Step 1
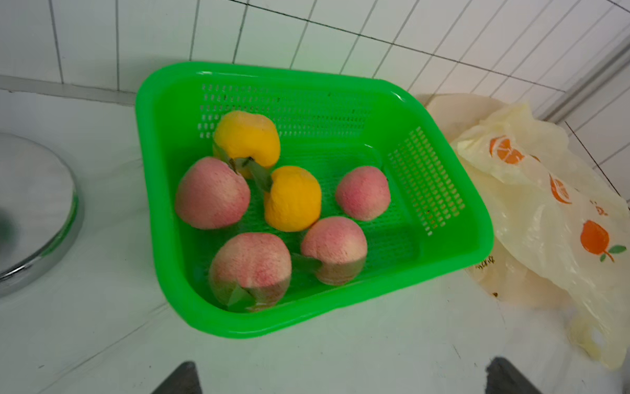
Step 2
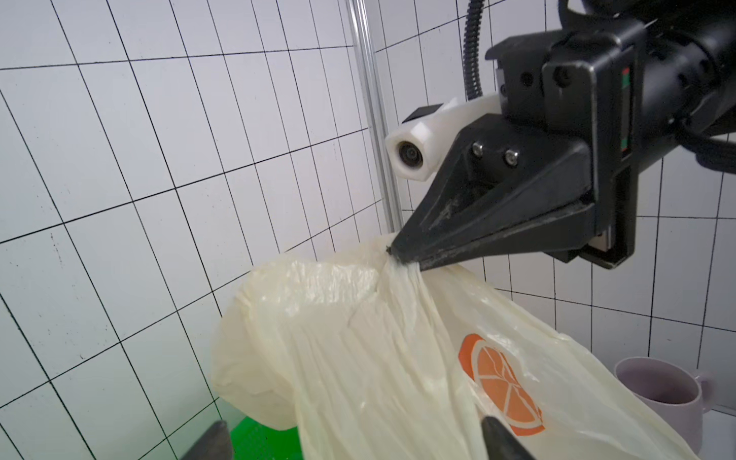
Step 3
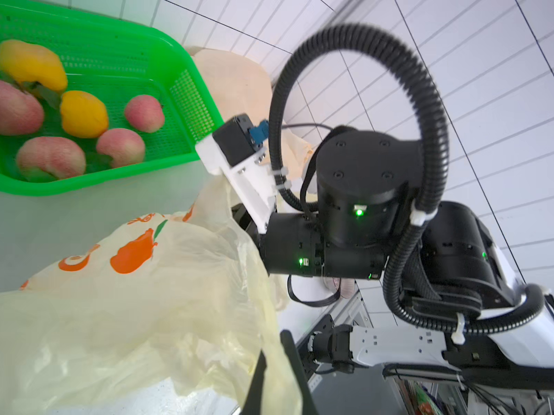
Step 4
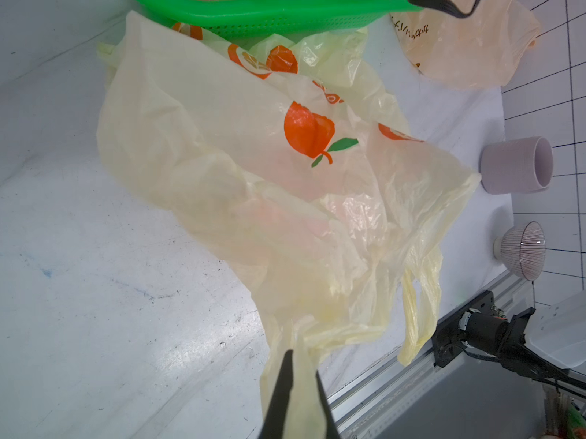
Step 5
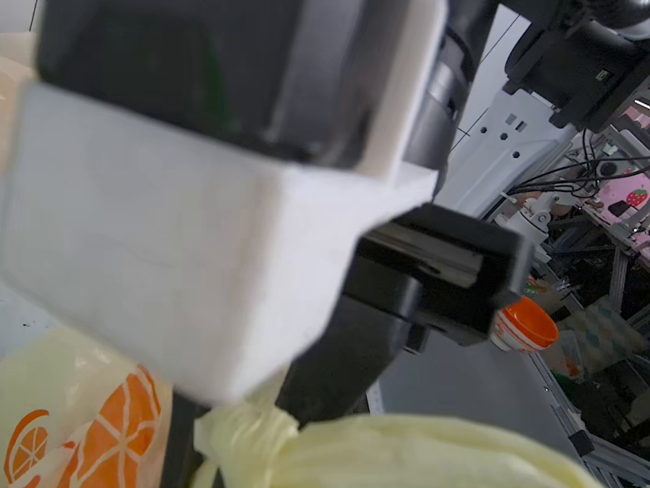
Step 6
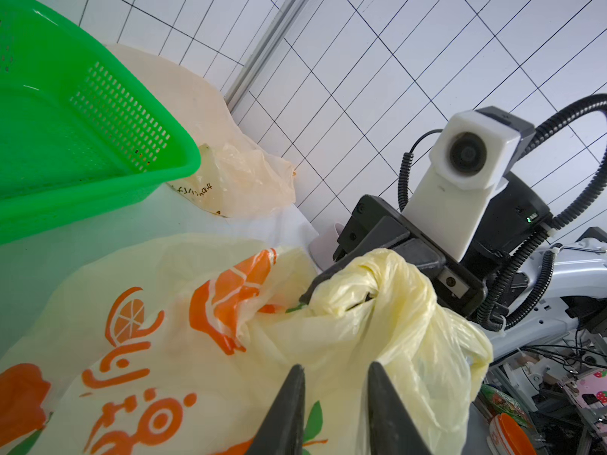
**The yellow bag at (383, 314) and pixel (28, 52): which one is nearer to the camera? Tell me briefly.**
Closer: the yellow bag at (383, 314)

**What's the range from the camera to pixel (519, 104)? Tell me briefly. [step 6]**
About 0.539 metres from the camera.

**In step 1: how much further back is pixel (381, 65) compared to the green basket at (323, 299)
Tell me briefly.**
Approximately 0.231 metres.

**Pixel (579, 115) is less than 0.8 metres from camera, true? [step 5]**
yes

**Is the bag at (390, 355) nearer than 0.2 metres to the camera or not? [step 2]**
yes

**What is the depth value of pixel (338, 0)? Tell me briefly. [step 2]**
Roughly 0.727 metres from the viewpoint.

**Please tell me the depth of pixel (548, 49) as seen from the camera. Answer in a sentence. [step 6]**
I'd estimate 0.499 metres.

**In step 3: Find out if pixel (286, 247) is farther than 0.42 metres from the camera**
no

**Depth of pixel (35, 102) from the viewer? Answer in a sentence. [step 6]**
It's 0.376 metres away.

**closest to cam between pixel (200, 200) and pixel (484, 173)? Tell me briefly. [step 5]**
Pixel (200, 200), it seems.

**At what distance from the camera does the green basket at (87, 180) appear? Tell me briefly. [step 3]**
Approximately 0.310 metres.

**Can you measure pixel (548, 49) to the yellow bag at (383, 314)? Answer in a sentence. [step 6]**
It's about 0.738 metres.

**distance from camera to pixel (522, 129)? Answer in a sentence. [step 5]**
It's 0.409 metres away.

